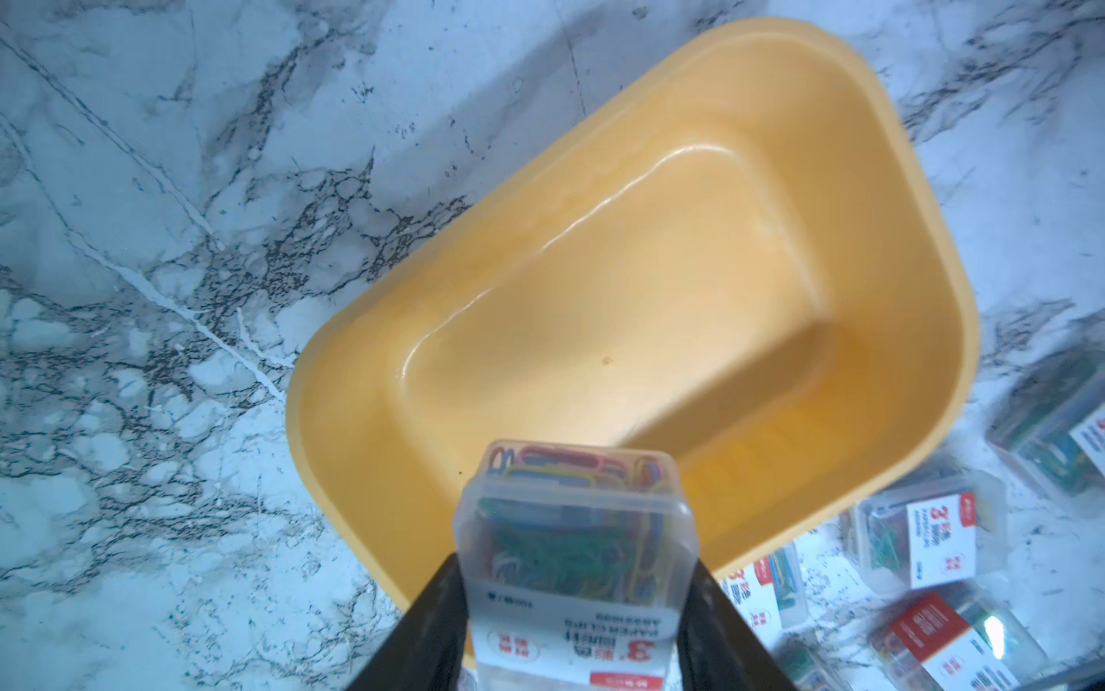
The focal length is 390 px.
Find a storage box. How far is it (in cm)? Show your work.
Pixel: (896, 197)
Edge pixels: (367, 569), (921, 168)
Size in the image = √((921 − 367)² + (569 − 168)²) = 684 px
Physical size ≈ 24.4 cm
Distance = focal length × physical size ÷ size in the image = 390 × 24.4 ÷ 684 = 13.9 cm
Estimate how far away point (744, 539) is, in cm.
16.0
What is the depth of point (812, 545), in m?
0.224
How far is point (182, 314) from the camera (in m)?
0.201
